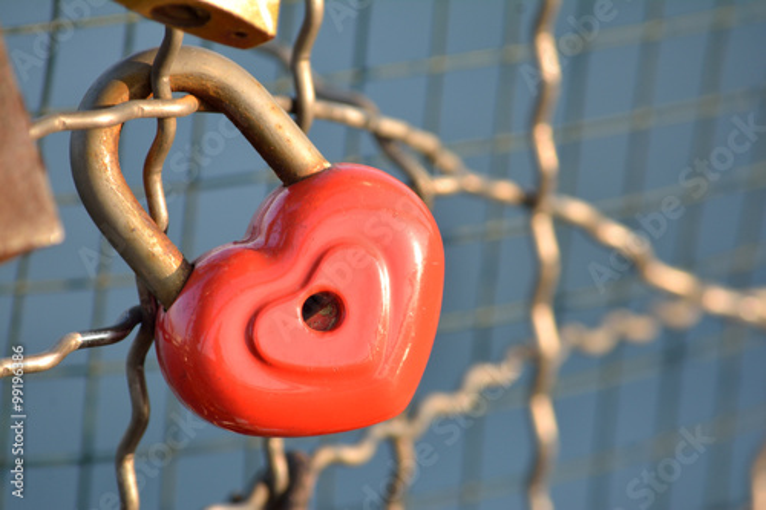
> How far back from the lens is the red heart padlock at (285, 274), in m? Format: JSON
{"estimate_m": 0.200}
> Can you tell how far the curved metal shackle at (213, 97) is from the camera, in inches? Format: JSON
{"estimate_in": 8.0}
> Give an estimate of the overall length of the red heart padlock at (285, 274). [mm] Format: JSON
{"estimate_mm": 60}
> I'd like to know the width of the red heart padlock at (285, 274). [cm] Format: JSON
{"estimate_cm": 4.0}
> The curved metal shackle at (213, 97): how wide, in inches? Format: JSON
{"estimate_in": 1.1}
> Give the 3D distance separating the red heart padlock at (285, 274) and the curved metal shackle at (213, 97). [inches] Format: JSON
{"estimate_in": 1.1}
